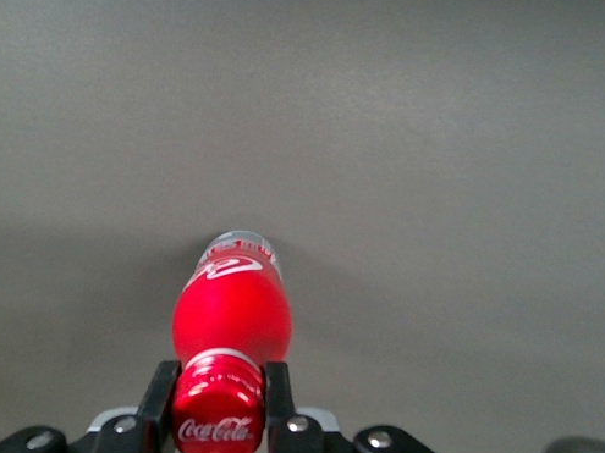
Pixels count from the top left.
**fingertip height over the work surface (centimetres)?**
17.1 centimeters

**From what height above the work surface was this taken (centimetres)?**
31.6 centimeters

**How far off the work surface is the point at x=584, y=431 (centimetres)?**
0.0 centimeters

